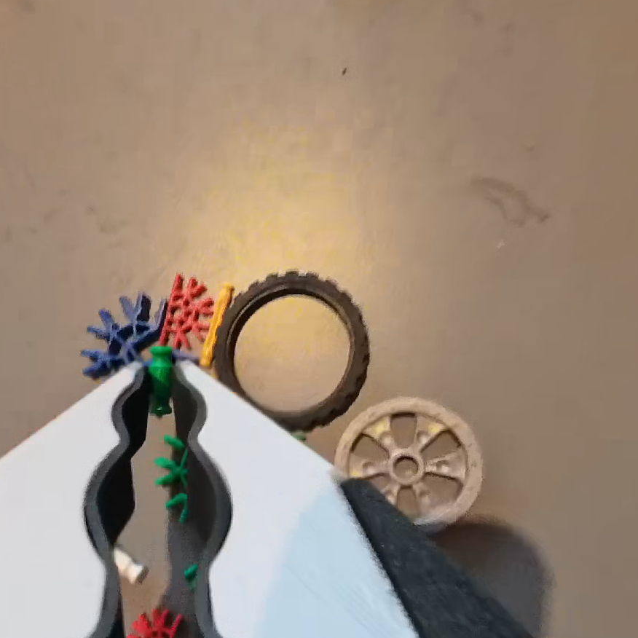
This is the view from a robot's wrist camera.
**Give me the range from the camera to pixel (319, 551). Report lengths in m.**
0.080 meters, roughly.

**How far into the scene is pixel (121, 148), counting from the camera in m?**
About 0.192 meters from the camera.

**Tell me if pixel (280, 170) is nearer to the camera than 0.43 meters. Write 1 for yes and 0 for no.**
1

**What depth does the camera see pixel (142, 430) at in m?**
Close to 0.117 meters.

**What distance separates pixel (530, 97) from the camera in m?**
That's 0.189 meters.

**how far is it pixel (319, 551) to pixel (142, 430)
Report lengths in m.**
Roughly 0.053 meters.

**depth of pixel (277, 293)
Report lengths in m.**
Somewhere near 0.180 meters.

